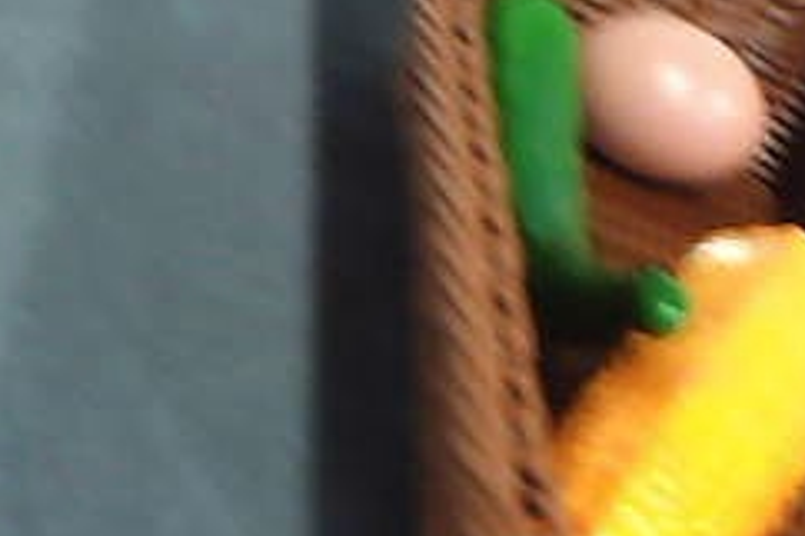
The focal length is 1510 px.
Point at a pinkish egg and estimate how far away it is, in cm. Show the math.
Pixel: (670, 98)
Edges: (675, 18), (675, 181)
Size in pixels = 181 - 18 = 163 px
True size: about 4.4 cm
Depth = focal length * true size / size in pixels = 1510 * 4.4 / 163 = 40.8 cm
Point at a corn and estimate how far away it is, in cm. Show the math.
Pixel: (706, 424)
Edges: (614, 361), (795, 497)
Size in pixels = sqrt((795 - 614)^2 + (497 - 361)^2) = 226 px
True size: about 4.4 cm
Depth = focal length * true size / size in pixels = 1510 * 4.4 / 226 = 29.4 cm
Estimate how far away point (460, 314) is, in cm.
24.5
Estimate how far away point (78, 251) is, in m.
0.307
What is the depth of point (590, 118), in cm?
40.6
